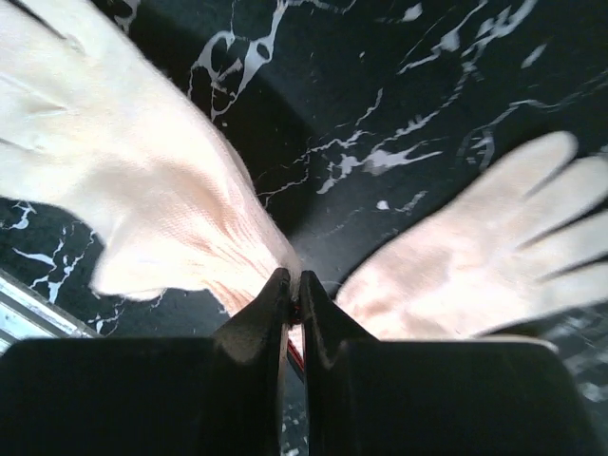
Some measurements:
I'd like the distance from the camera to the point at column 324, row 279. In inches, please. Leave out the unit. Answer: 8.9
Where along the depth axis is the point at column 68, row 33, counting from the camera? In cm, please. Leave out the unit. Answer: 15.7
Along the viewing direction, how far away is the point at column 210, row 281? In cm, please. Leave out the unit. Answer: 19.0
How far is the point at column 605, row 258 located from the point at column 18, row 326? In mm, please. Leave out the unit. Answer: 372
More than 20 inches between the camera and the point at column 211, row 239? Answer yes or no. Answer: No
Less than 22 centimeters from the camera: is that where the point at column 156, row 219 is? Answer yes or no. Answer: Yes
